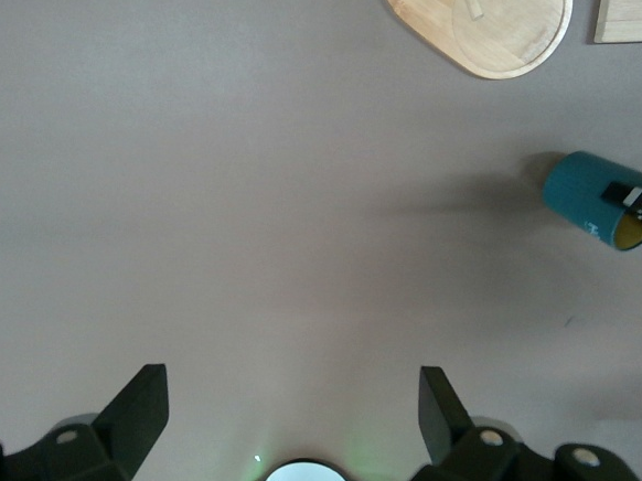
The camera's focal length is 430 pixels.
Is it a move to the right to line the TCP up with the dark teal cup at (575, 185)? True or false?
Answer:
True.
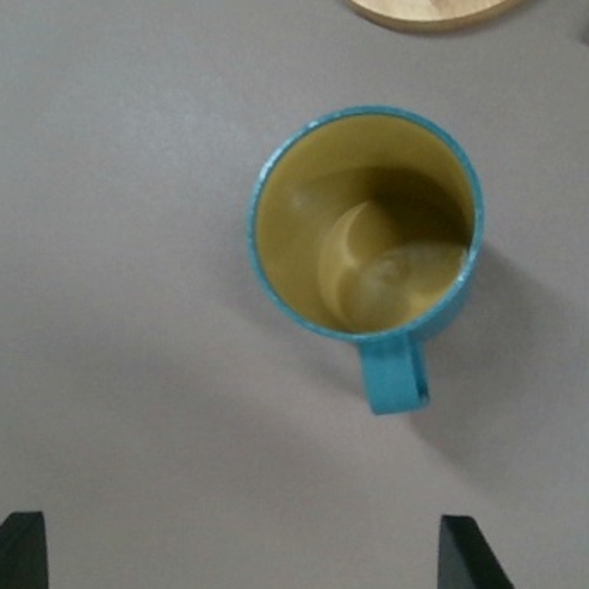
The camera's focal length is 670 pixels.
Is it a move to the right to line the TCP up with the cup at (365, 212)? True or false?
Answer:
True.
